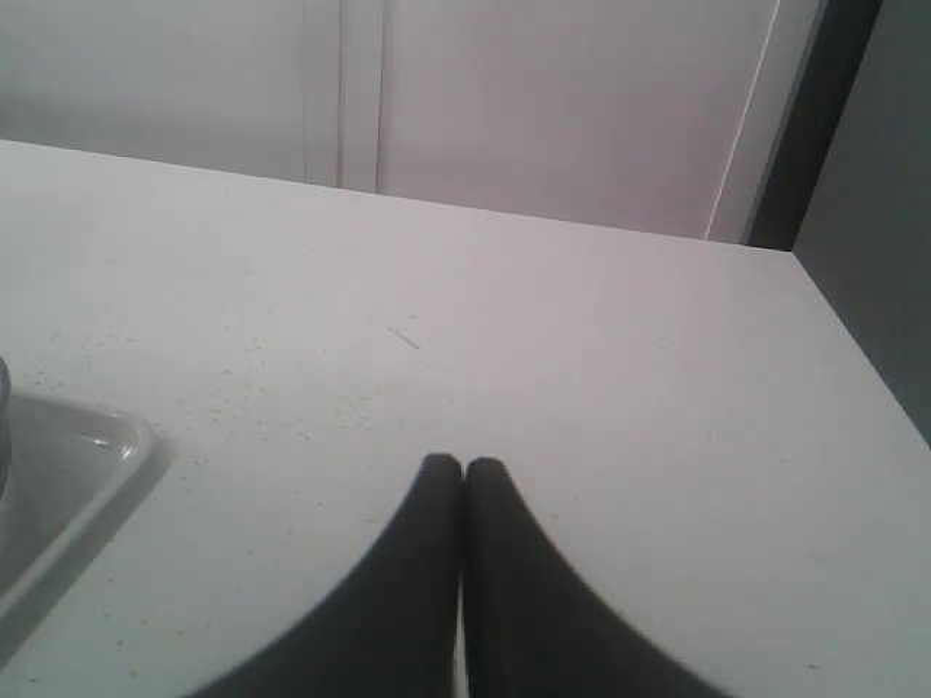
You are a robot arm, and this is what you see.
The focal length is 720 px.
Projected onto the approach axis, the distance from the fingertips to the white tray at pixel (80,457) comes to 0.23 m.
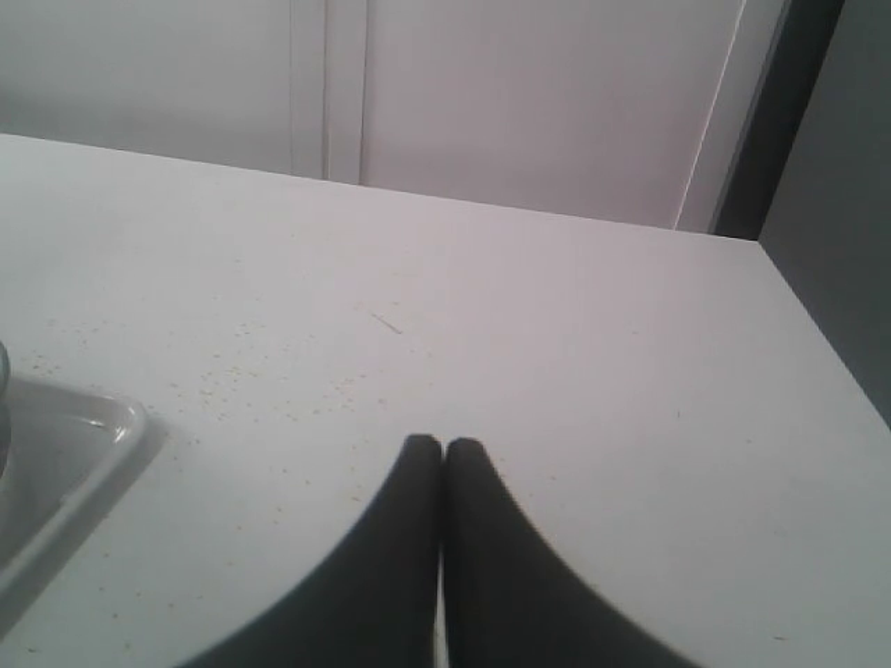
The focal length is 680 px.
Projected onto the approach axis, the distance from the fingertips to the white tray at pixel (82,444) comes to 0.22 m.
